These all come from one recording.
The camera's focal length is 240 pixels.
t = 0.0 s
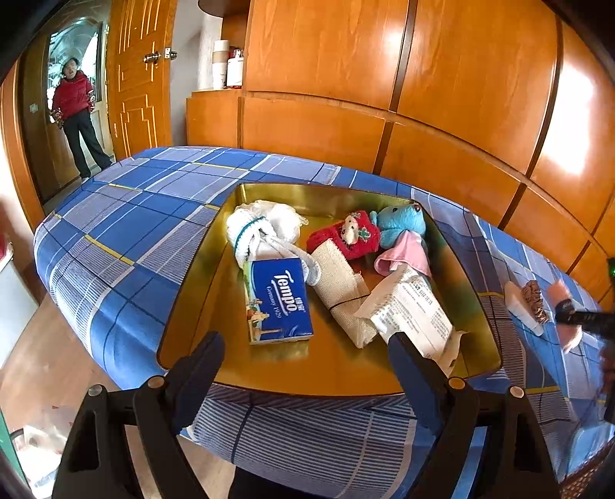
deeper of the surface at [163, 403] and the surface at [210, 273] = the surface at [210, 273]
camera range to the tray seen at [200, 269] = 210 mm
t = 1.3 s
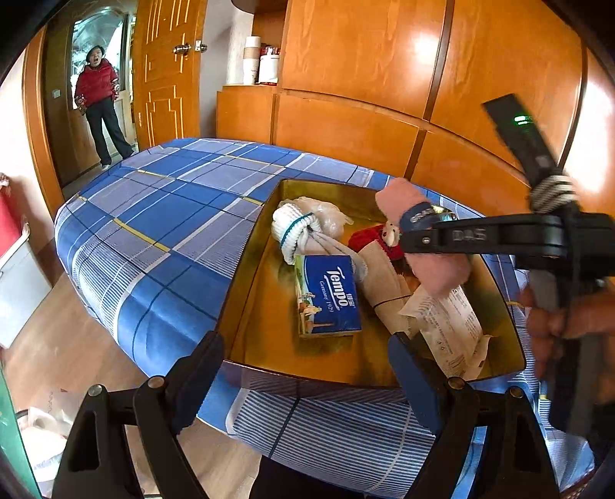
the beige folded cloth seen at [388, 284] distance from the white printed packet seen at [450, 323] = 72 mm
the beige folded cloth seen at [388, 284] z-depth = 219 mm
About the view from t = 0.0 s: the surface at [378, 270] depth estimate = 266 mm
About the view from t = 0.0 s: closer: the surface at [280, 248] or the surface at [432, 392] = the surface at [432, 392]
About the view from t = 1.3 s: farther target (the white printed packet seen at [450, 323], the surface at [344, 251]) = the surface at [344, 251]
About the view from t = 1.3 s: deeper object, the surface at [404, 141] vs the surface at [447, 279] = the surface at [404, 141]
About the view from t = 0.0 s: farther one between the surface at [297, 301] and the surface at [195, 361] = the surface at [297, 301]
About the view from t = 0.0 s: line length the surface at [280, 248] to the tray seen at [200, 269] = 83 mm
